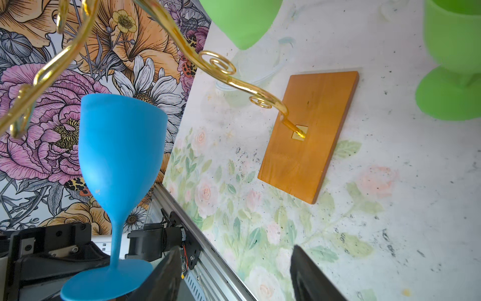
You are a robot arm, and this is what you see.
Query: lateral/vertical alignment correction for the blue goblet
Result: 10.3 cm to the left / 4.4 cm up
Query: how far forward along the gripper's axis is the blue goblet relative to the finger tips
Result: 9.2 cm
